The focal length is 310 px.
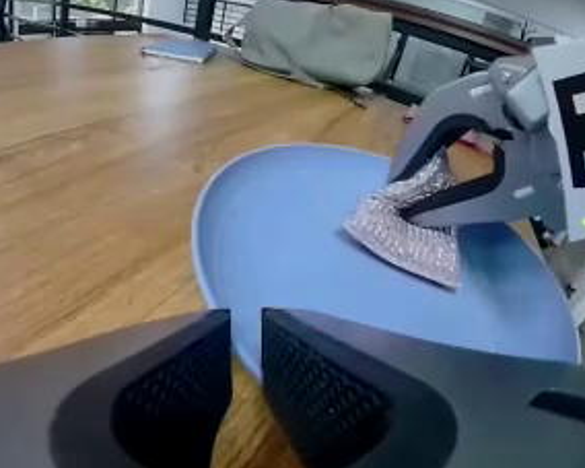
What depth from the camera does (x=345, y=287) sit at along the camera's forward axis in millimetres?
191

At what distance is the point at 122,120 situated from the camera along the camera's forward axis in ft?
0.932

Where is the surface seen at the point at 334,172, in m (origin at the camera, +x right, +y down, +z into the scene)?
(0.039, -0.055, 0.279)

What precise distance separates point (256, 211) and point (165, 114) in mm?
206

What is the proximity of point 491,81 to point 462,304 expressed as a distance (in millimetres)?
141

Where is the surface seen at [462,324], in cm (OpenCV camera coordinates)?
(10.6, 6.0, 19.0)

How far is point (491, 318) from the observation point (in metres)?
0.196

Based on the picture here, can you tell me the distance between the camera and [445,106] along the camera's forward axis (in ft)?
0.597

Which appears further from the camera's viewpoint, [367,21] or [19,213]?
[367,21]

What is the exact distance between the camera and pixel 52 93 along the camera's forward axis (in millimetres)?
291

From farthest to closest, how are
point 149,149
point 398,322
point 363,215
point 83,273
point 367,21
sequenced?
1. point 367,21
2. point 149,149
3. point 363,215
4. point 398,322
5. point 83,273

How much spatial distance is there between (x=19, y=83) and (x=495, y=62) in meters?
0.519

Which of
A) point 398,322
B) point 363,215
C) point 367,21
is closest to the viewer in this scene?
point 398,322

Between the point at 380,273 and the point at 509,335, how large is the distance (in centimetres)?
9.5

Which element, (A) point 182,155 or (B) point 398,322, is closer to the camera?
(B) point 398,322

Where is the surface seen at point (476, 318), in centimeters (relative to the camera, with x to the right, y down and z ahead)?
(12.0, 5.9, 19.5)

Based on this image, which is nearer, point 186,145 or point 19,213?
point 19,213

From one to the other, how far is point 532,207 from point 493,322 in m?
0.078

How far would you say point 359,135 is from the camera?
42.7 cm

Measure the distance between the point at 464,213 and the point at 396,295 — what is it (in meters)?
0.074

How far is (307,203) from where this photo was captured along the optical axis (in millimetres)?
242

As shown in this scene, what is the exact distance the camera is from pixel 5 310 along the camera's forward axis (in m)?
0.116

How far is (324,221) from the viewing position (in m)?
0.232
